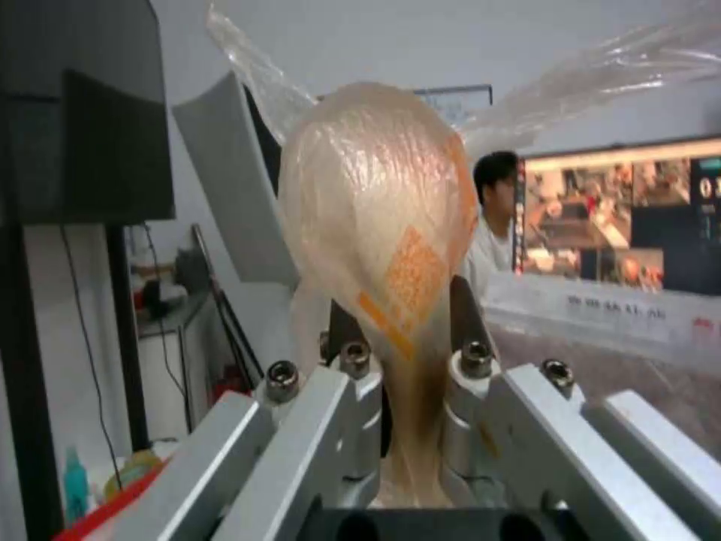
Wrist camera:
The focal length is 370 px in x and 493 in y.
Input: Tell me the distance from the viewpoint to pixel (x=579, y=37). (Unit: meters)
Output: 2.807 meters
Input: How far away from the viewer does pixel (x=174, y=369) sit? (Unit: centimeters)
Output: 164.0 centimeters
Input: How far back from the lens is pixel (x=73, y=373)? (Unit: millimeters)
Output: 956 millimeters
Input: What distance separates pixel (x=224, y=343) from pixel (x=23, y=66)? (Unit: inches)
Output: 88.6 inches
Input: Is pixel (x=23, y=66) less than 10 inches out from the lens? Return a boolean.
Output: false
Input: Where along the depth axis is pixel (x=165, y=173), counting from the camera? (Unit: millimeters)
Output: 1290 millimeters
